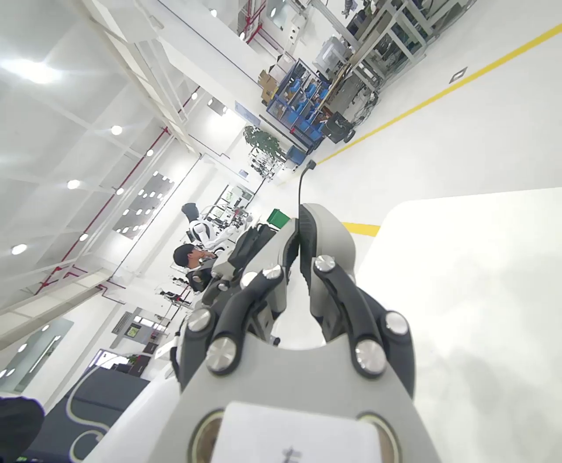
range to the point at (369, 33): 3.1 m
the point at (411, 272) camera range: 0.4 m
extra camera distance the point at (320, 176) compared to the point at (369, 150): 1.1 m
distance from camera to the point at (271, 93): 4.1 m
